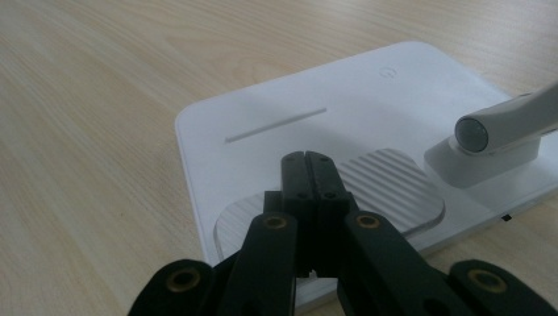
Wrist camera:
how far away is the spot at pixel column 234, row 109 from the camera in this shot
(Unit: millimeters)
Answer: about 173 mm
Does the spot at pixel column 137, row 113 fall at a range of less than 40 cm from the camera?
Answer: yes
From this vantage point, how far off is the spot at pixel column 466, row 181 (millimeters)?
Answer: about 131 mm
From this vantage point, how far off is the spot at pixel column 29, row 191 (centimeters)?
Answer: about 15 cm
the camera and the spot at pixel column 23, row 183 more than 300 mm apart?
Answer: no
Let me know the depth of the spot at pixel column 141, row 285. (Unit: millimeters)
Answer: about 120 mm
